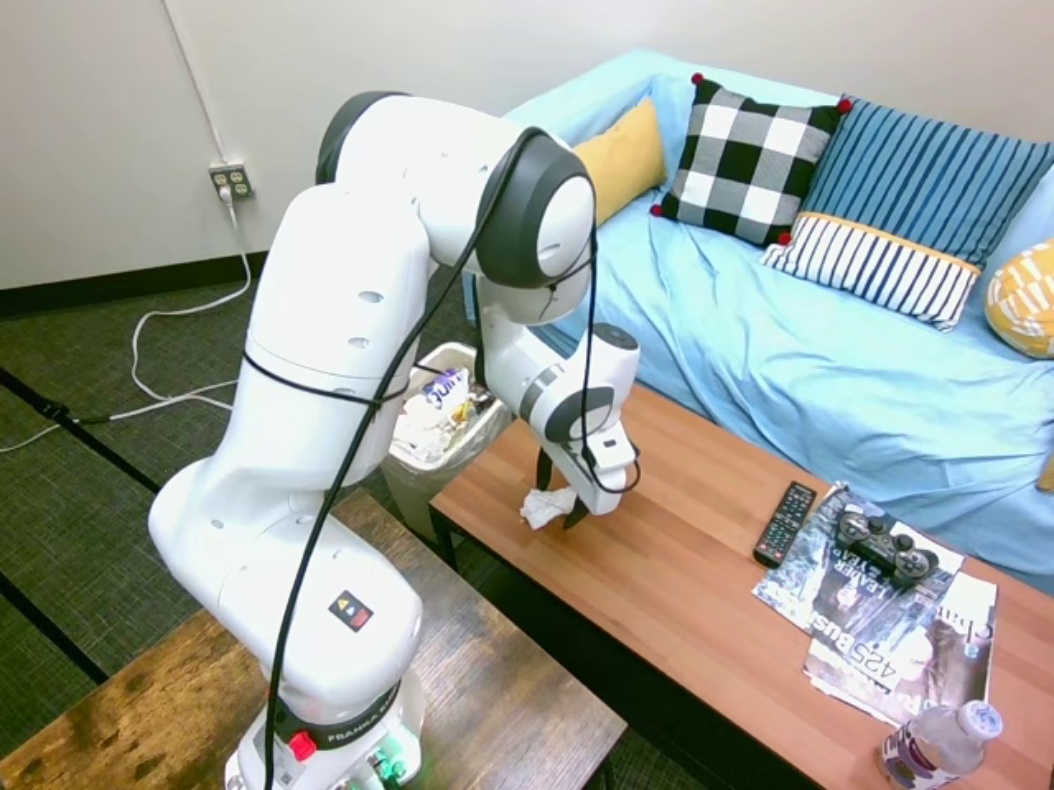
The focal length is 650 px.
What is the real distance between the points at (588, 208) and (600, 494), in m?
0.540
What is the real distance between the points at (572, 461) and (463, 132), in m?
0.599
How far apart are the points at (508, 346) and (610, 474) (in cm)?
23.3
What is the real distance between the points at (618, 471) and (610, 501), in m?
0.046
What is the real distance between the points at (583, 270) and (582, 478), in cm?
42.0
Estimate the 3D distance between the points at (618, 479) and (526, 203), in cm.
56.4
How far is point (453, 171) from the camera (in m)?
0.430
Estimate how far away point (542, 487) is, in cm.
107.1
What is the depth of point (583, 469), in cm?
93.9
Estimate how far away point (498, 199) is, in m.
0.416
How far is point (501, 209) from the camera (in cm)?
41.6
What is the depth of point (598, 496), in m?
0.904
